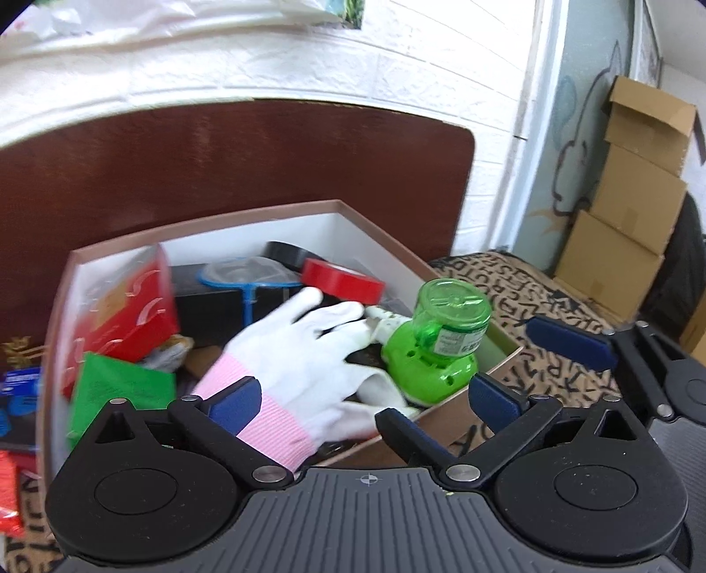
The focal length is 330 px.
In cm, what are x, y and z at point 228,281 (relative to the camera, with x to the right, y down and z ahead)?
(-10.7, -1.5, 24.0)

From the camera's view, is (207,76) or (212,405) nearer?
(212,405)

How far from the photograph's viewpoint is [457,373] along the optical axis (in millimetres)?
200

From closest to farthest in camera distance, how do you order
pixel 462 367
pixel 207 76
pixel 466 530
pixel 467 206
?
pixel 466 530 → pixel 462 367 → pixel 207 76 → pixel 467 206

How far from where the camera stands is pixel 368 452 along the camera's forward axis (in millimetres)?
145

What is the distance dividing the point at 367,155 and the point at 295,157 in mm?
96

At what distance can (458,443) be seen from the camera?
0.893ft

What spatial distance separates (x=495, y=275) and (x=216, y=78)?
0.508m

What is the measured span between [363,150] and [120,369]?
0.346 meters

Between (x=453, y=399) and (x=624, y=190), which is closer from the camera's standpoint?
(x=453, y=399)

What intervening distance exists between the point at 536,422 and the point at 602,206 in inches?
46.60

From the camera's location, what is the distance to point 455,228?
1.848ft

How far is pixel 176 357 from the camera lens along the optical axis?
195mm

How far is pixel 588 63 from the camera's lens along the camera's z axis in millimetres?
621

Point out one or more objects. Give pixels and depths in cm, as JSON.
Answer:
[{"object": "green mosquito-repellent bottle", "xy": [436, 344], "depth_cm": 18.3}, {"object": "green packet", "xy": [110, 375], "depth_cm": 13.9}, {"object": "pink cuff", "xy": [276, 433], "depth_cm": 15.4}, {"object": "red packet", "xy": [127, 308], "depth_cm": 18.1}, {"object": "patterned cloth", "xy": [529, 299], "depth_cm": 49.4}, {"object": "red tape roll", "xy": [341, 281], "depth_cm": 26.2}]

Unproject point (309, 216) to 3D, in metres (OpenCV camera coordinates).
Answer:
(-0.064, -0.095, 0.359)

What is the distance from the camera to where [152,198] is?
0.259 m

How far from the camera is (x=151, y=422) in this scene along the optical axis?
7.6 cm
